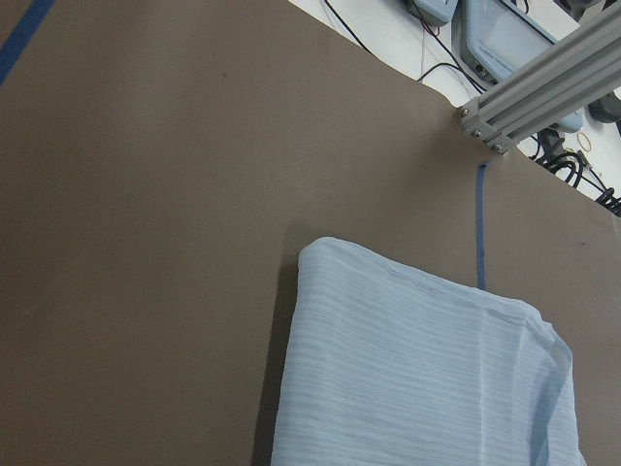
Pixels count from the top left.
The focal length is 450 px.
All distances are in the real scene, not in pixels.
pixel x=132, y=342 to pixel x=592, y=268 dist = 52.0 centimetres
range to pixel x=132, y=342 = 24.6 centimetres
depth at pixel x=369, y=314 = 33.8 centimetres
